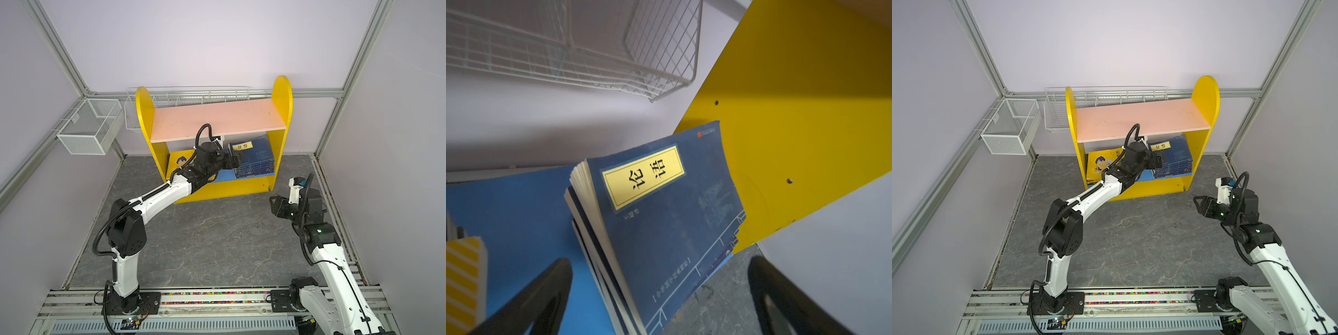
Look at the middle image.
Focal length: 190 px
For the fingertips to be even with the pale-yellow title label at [642, 176], the arm must advance 84 millimetres.
The lateral correction needed for the pale-yellow title label at [642, 176] is to the left.
